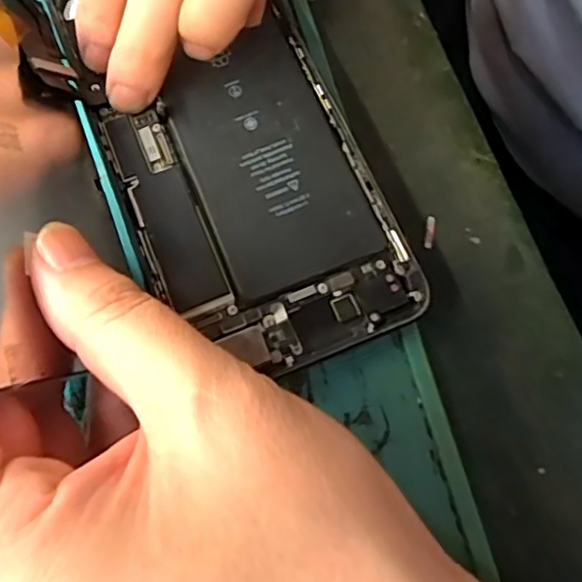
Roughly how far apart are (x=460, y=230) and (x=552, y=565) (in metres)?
0.091

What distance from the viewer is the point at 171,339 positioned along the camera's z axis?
0.437 ft

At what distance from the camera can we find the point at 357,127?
207mm

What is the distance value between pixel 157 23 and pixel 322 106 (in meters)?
0.062

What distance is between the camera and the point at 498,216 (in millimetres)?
207

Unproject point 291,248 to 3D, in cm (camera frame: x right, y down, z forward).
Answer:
(0.0, -1.4, 19.2)

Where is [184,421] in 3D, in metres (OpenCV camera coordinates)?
(-0.021, 0.023, 0.124)

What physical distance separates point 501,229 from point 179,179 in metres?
0.102

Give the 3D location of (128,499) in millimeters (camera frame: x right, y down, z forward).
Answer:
(-29, 35, 117)

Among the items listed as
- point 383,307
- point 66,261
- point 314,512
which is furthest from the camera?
point 383,307

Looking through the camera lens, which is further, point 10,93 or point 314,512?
point 10,93

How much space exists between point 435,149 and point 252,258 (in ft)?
0.239

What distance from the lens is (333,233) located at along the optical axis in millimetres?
194

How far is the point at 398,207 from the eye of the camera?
0.206 meters

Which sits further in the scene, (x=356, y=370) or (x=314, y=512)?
(x=356, y=370)

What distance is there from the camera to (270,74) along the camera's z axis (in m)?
0.199

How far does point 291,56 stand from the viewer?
0.202 m

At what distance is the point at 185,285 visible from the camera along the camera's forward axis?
18.8cm

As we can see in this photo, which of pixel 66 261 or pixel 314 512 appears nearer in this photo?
pixel 314 512

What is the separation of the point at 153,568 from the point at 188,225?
0.103 meters

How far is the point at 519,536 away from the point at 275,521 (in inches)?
4.13

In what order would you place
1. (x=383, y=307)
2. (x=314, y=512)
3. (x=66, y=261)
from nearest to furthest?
(x=314, y=512)
(x=66, y=261)
(x=383, y=307)

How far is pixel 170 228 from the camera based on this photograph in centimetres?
18.9
